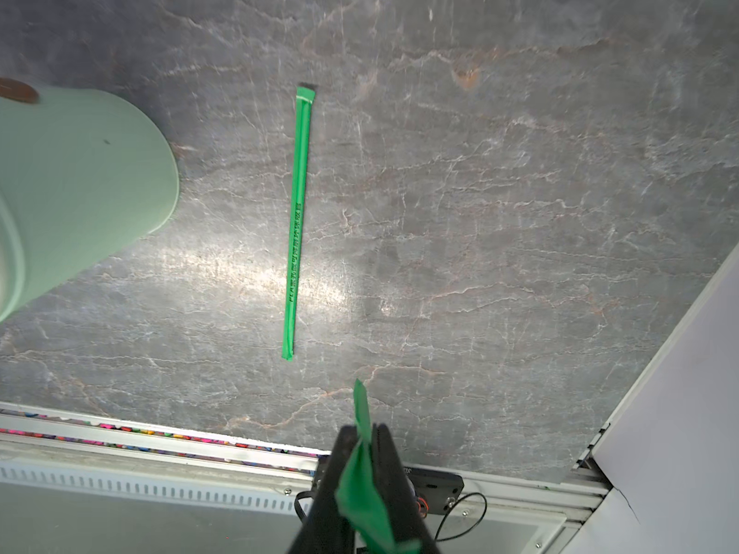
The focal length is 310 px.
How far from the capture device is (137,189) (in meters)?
0.206

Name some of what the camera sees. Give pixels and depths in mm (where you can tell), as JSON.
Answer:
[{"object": "green straw", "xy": [362, 403]}, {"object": "grey table", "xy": [539, 216], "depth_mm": 285}]

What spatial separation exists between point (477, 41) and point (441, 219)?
12.6cm

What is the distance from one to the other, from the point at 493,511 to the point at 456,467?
0.110 m

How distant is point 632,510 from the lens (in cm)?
43.7

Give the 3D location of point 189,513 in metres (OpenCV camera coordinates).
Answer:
(-0.245, 0.297, 0.419)

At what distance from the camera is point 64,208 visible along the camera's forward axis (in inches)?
6.03

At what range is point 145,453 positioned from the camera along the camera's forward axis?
1.228ft

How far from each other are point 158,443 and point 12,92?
359 mm

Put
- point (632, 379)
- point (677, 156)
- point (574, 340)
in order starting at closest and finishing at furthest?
point (677, 156), point (574, 340), point (632, 379)

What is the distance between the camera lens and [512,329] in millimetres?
334

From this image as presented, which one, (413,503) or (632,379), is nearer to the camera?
(413,503)

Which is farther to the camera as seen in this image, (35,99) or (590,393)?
(590,393)

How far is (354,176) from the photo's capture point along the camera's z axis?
259mm

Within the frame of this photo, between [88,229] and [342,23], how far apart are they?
0.673 feet

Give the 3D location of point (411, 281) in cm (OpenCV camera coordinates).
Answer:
(4.0, 0.3, 30.2)

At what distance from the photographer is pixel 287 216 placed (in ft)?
0.879

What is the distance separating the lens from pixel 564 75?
24.1 centimetres
